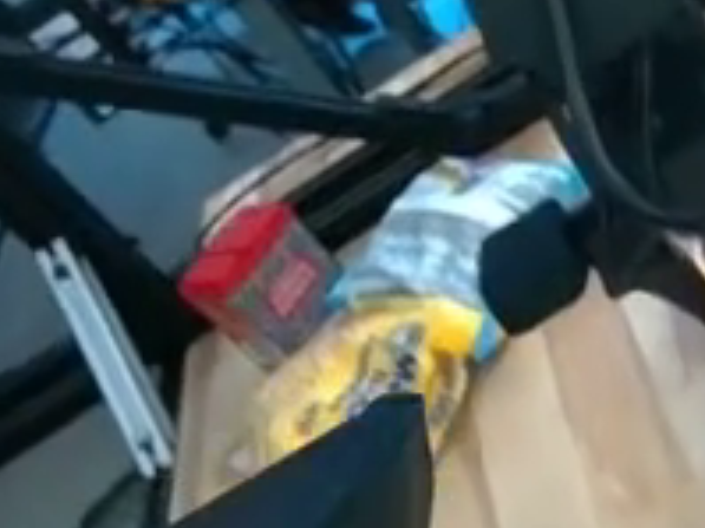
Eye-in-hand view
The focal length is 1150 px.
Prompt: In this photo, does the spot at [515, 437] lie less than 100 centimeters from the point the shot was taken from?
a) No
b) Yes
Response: b

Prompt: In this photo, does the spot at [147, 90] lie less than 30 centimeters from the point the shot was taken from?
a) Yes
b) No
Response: b

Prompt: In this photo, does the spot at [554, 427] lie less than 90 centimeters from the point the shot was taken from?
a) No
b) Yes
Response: b

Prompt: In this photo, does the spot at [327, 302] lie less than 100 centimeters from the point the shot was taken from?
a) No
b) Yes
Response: b

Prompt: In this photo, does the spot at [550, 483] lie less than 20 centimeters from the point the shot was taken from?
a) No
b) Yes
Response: a

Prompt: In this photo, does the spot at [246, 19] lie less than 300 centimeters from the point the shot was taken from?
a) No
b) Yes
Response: b

